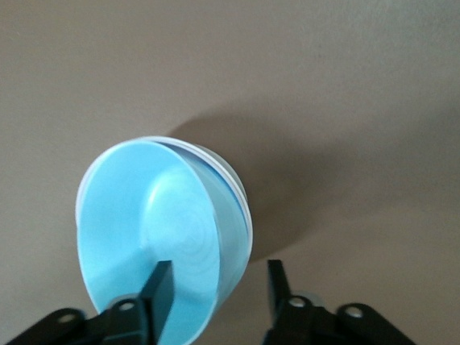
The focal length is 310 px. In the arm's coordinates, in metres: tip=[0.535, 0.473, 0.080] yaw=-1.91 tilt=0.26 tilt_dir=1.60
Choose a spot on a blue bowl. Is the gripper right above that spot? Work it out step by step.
Blue bowl: at (154, 234)
Going straight down, the gripper lands at: (219, 276)
Offset right in the image ~ -0.069 m
Offset up in the image ~ -0.007 m (measured parallel to the ground, though from here the point appears above the landing spot)
Image right, in the arm's axes = (cos(yaw), sin(yaw)) = (cos(-1.91), sin(-1.91)) = (-0.333, -0.943)
Image up, in the arm's axes = (-sin(yaw), cos(yaw)) = (0.943, -0.333)
Move = offset right * image right + offset up * image up = -0.069 * (-0.333, -0.943) + (-0.007) * (0.943, -0.333) = (0.016, 0.067) m
Goal = tip + move = (0.535, 0.473) + (0.016, 0.067) = (0.551, 0.540) m
Distance to move = sqrt(0.016**2 + 0.067**2) = 0.069 m
Lined up (within 0.02 m)? 0.069 >= 0.02, so no
